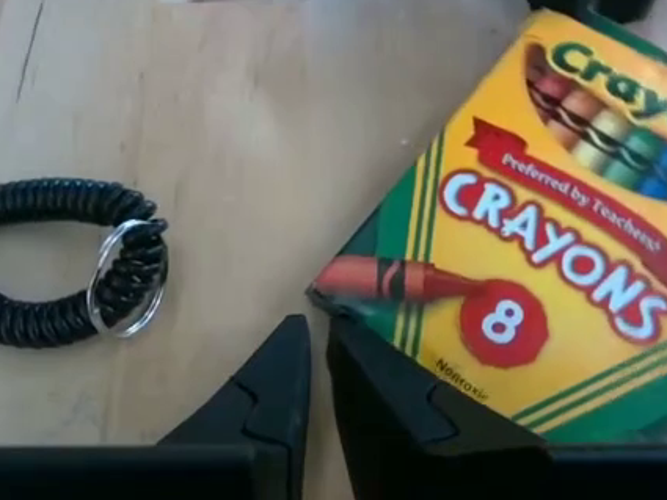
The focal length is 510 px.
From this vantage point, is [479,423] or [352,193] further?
[352,193]

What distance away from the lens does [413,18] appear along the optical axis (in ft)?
0.480

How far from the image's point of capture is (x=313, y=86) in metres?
0.135

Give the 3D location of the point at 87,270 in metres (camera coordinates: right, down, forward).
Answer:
(-0.055, 0.005, 0.109)

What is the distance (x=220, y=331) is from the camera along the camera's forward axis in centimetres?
10.9

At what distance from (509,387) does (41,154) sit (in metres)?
0.118

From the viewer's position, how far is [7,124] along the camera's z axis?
12.3 cm

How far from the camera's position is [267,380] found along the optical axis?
0.073 meters

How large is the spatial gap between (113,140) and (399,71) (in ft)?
0.251

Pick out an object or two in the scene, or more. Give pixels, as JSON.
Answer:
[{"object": "black coiled ring", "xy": [41, 260]}]

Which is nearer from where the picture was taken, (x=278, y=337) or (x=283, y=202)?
(x=278, y=337)

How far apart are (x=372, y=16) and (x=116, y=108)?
0.075m

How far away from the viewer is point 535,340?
10.1cm

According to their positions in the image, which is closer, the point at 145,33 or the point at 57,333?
the point at 57,333

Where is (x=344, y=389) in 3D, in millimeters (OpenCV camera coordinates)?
(2, 26, 95)

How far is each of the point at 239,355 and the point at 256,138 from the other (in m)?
0.054

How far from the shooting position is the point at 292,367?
78 millimetres

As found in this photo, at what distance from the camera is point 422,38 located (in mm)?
144
